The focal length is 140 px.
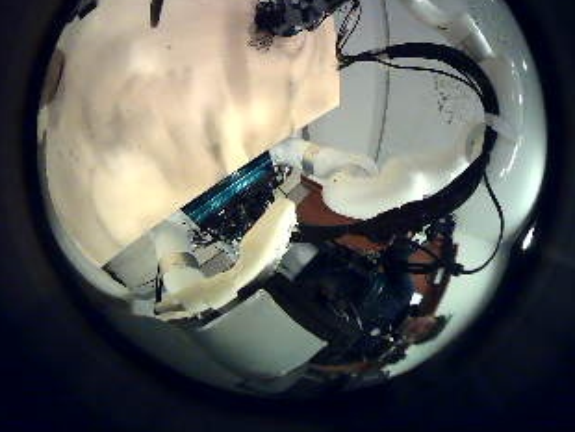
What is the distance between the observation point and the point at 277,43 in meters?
0.151

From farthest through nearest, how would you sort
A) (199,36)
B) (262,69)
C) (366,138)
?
(366,138) > (262,69) > (199,36)

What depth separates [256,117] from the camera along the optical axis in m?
0.273

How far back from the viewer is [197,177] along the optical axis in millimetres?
277

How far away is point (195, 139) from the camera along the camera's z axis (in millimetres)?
220

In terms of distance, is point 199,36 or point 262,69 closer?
point 199,36

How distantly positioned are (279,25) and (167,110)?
258mm

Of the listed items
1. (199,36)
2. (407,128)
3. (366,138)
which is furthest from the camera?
(366,138)

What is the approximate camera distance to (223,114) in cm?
21.8

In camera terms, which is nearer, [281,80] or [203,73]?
[203,73]

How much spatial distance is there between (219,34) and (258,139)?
0.267 m

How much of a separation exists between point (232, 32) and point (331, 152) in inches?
14.56

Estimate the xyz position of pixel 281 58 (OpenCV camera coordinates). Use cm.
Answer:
(-2.1, -36.4, 18.8)

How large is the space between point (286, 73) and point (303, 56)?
0.093 metres

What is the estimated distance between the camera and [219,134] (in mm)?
245

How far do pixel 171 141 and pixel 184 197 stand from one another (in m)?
0.131

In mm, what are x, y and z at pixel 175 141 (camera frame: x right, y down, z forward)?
(-215, -109, 196)

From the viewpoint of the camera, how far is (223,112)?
8.45 inches

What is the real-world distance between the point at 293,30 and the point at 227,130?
0.255 metres

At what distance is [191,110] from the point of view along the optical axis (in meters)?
0.175

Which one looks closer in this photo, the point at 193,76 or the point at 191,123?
the point at 193,76

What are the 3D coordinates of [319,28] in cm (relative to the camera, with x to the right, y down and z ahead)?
(11.1, -56.0, 15.5)

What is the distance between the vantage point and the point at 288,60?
20.2cm
